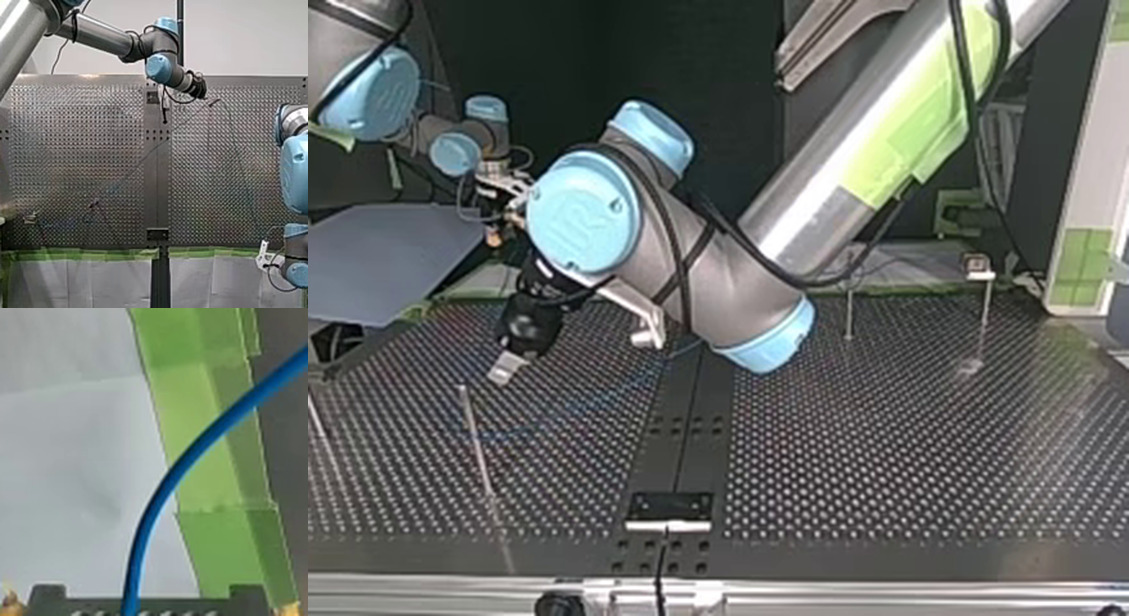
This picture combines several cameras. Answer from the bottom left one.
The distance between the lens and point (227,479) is 30.3 cm.
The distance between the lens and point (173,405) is 28.9 cm.
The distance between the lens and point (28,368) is 29.9 cm.
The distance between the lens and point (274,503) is 30.6 cm.
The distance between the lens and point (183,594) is 35.3 cm.
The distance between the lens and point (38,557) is 35.8 cm.
